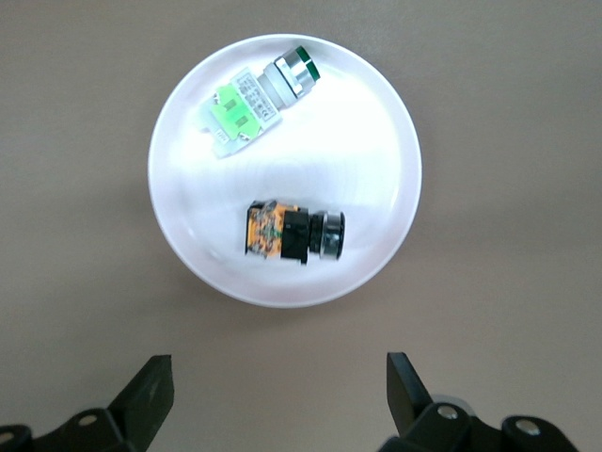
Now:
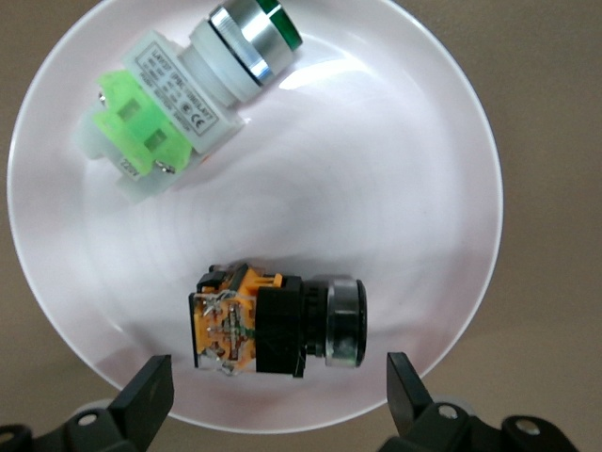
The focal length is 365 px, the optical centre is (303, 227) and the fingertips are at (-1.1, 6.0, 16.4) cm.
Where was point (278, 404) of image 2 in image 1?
[287, 289]
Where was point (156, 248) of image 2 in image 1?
[222, 187]
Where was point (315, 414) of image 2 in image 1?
[309, 294]
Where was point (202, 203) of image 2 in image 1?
[254, 162]
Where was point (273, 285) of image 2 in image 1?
[293, 210]
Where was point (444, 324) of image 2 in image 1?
[390, 236]
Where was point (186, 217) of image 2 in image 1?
[243, 169]
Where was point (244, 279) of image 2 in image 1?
[276, 205]
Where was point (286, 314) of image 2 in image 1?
[301, 224]
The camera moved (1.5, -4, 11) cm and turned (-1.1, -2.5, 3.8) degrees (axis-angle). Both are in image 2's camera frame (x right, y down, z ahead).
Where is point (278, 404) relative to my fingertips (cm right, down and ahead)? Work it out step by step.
Match in image 1: (287, 289)
Lens distortion: small
With the camera's turn undone = (287, 289) rotated by (1.1, 2.5, -3.8) degrees = (307, 282)
Disparity in y = 282 - 404 = -122 px
Pixels from centre = 282 - 227 = 55 px
Depth = (focal length × move down - pixels from centre × move ahead) / disparity = (365 × (-4) - 55 × 11) / (-122) = (-1460 - 605) / (-122) = -2065 / (-122) = 16.9 cm
Right of the camera = (x - centre x) × depth / focal length = (278 - 303) × 16.9 / 365 = -1.2 cm
Down from the camera = (y - centre y) × depth / focal length = (404 - 227) × 16.9 / 365 = 8.2 cm
From the fingertips = (right, down, depth) - fingertips = (-1.2, 8.2, 16.9) - (-1.1, 6.0, 16.4) = (-0.1, 2.2, 0.5) cm
Is that point where the fingertips would close? no
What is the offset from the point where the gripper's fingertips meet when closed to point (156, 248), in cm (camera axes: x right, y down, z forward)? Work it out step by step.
Match in image 1: (222, 187)
Lens distortion: small
With the camera's turn undone = (222, 187) rotated by (1.1, 2.5, -3.8) degrees = (236, 185)
Disparity in x = 236 - 156 = 80 px
Pixels from centre = 236 - 303 = -67 px
Depth = (focal length × move right - pixels from centre × move ahead) / disparity = (365 × 1.5 - (-67) × 11) / 80 = (547.5 - (-737)) / 80 = 1284.5 / 80 = 16.1 cm
Right of the camera = (x - centre x) × depth / focal length = (156 - 303) × 16.1 / 365 = -6.5 cm
Down from the camera = (y - centre y) × depth / focal length = (248 - 227) × 16.1 / 365 = 0.9 cm
From the fingertips = (right, down, depth) - fingertips = (-6.5, 0.9, 16.1) - (-1.1, 6.0, 16.4) = (-5.4, -5.1, -0.3) cm
Is that point where the fingertips would close? no
